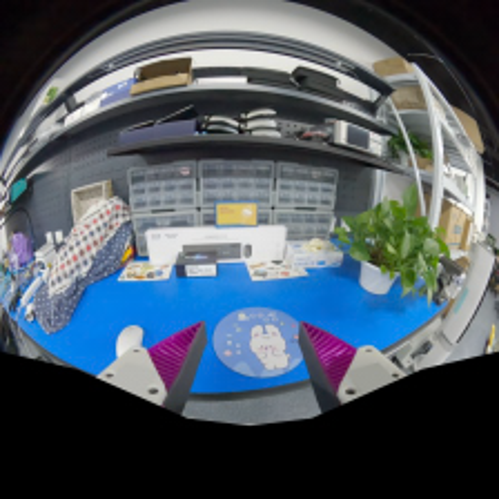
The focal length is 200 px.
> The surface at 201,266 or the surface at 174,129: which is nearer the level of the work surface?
The surface at 201,266.
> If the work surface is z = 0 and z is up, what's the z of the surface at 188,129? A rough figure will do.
Around 19 inches.
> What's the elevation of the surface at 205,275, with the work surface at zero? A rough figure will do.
Around 0 inches.
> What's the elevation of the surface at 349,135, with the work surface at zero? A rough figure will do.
Around 20 inches.
